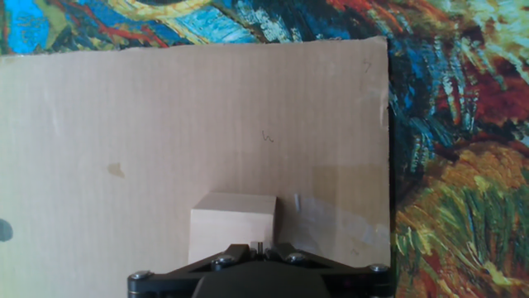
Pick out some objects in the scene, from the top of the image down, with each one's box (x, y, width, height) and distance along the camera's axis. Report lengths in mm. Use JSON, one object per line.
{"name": "brown cardboard sheet", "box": [0, 37, 390, 261], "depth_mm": 330}
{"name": "white box", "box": [188, 193, 88, 70], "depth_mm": 268}

